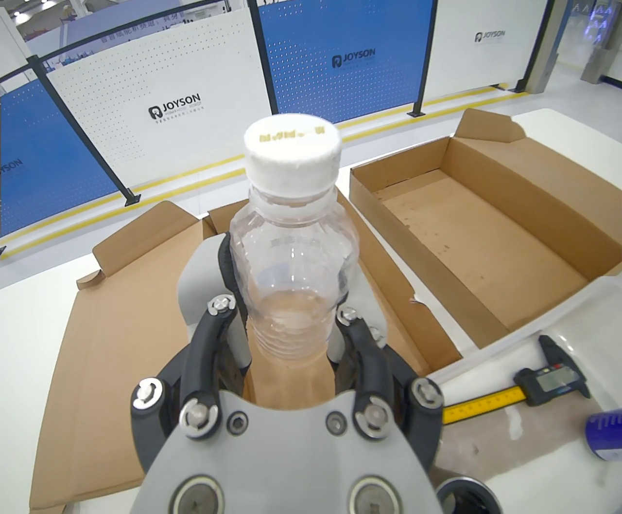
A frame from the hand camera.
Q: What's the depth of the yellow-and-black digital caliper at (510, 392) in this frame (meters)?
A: ~0.22 meters
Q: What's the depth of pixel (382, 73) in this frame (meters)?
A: ~2.01 meters
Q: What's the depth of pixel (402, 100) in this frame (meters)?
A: ~2.27 meters
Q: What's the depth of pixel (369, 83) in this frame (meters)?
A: ~2.04 meters
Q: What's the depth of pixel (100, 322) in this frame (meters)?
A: ~0.33 meters
